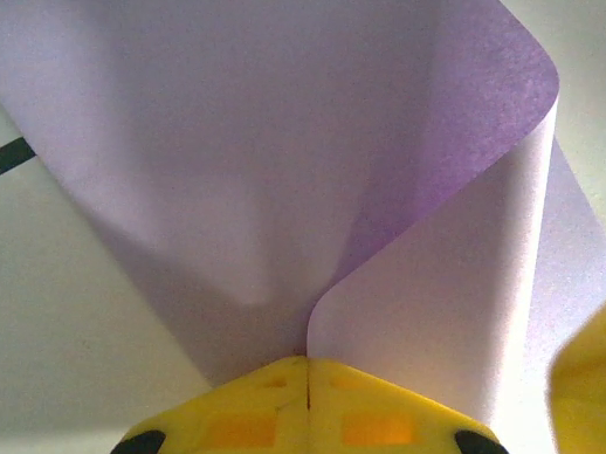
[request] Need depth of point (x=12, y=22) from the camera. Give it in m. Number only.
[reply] 0.078
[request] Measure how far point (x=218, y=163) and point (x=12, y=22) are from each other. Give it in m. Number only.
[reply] 0.043
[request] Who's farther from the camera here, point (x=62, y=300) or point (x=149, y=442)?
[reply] point (x=62, y=300)
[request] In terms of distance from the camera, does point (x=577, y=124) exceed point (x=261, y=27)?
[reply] Yes.
